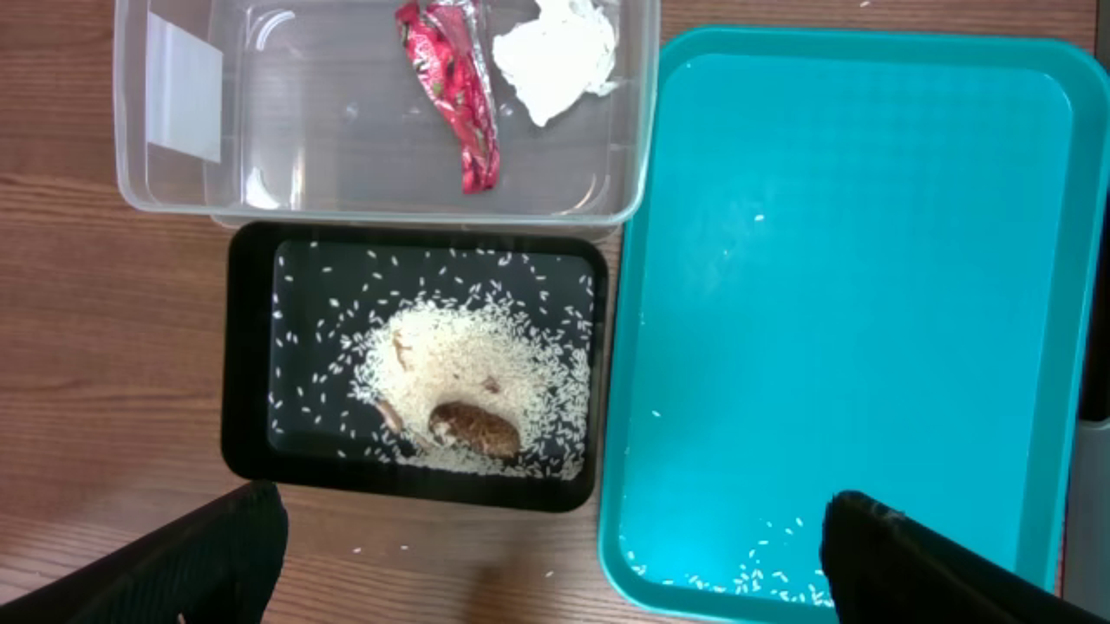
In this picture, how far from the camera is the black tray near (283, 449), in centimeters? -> 43.6 cm
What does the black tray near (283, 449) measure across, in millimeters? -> 269 mm
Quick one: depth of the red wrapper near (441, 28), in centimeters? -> 38.0 cm
